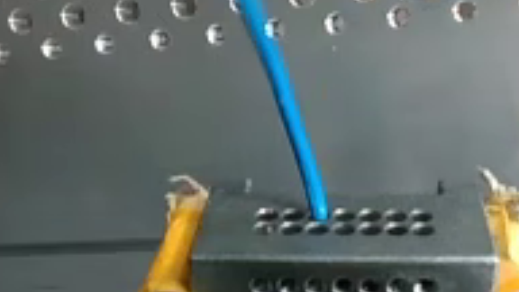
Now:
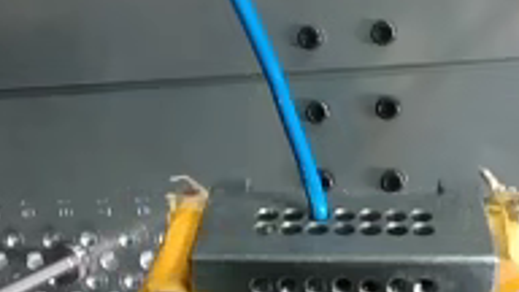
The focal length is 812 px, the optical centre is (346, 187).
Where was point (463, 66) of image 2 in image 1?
out of view
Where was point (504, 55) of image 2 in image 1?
out of view
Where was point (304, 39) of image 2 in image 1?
out of view
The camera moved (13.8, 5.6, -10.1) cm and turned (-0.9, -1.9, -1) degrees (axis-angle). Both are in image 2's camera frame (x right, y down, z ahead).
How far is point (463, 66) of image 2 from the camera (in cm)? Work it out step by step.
Match in image 1: out of view, so can't triangulate
Estimated depth ≈ 32.2 cm
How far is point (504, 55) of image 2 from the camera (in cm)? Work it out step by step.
Match in image 1: out of view, so can't triangulate
Estimated depth ≈ 31.6 cm
